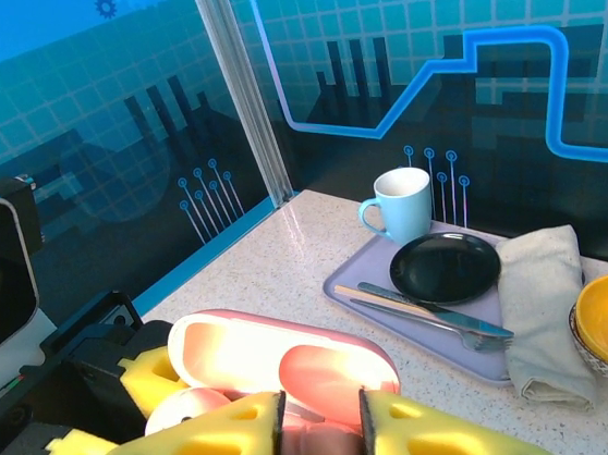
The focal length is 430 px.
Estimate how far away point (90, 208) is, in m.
0.694
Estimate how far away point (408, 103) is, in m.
0.629
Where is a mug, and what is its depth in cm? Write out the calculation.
Position in the image: (403, 189)
Endpoints: (385, 236), (419, 168)
Size in pixels = √((419 − 385)² + (236 − 168)²) = 76 px
True size ≈ 11.8 cm
Distance from the camera = focal length × true size / size in pixels = 430 × 11.8 / 76 = 66.8 cm
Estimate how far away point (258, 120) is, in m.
0.860
